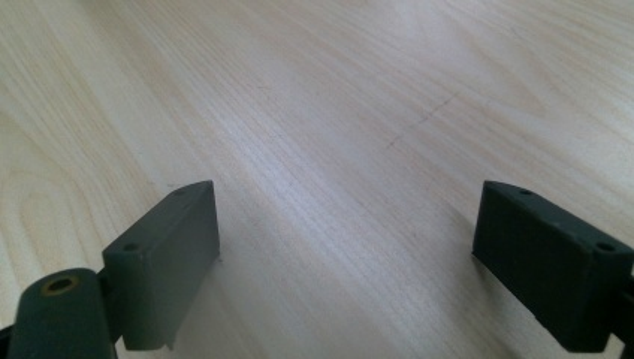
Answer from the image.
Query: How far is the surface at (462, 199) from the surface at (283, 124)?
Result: Estimated: 0.070 m.
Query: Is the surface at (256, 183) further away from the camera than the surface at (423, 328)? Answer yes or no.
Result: Yes
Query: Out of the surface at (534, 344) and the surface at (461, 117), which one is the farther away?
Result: The surface at (461, 117) is more distant.
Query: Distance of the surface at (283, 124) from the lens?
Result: Around 0.126 m.
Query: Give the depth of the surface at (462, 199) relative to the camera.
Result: Its depth is about 0.110 m.
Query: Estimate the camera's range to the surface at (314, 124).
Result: Close to 0.125 m.
